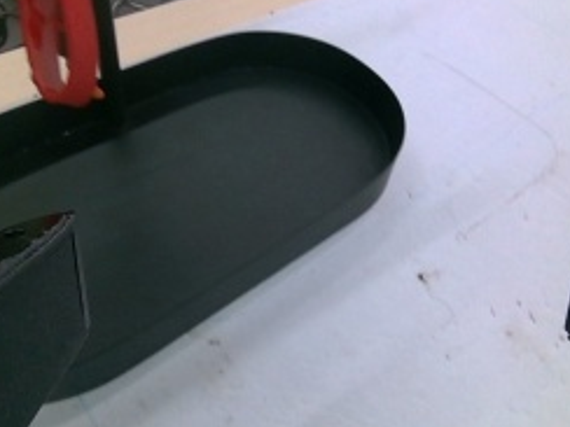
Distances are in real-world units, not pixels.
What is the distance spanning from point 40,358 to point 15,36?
1573 mm

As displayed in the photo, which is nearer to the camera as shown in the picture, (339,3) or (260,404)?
(260,404)

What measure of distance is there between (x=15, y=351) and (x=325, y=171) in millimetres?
255

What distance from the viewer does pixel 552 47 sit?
0.43 metres

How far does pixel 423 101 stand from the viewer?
1.201 ft

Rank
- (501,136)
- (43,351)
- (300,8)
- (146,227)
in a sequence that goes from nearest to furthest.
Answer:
(43,351) → (146,227) → (501,136) → (300,8)

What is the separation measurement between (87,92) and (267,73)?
19.9cm

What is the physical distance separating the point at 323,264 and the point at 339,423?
81 millimetres

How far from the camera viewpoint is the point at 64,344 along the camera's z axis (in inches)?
3.32

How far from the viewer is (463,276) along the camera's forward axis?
27.6cm

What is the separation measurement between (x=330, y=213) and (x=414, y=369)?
85 mm

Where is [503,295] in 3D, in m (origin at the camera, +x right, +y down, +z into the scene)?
(0.116, 0.043, 0.272)

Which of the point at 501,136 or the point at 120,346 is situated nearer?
the point at 120,346

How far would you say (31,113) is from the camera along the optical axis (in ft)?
0.92

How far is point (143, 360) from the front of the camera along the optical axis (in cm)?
22.9

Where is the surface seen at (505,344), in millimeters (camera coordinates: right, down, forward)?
(110, 65, 254)

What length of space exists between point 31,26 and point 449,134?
0.27 meters

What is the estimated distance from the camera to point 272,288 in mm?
260

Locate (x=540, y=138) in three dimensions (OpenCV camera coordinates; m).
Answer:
(0.178, -0.052, 0.354)

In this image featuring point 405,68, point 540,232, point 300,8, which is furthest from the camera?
point 300,8

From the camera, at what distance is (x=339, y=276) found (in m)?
0.27

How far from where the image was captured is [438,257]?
0.28 meters

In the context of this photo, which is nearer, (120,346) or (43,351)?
(43,351)
